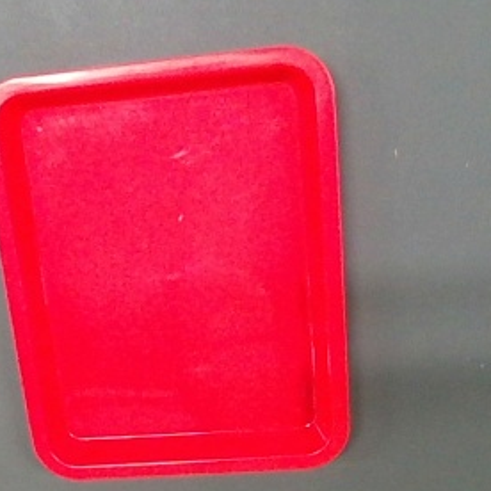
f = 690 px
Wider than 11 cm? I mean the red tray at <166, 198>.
yes
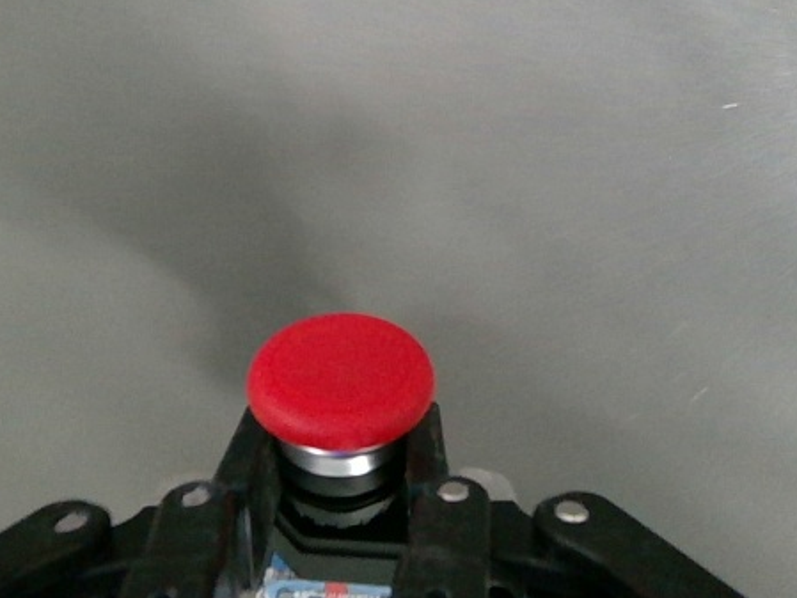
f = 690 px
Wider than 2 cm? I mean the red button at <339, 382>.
yes
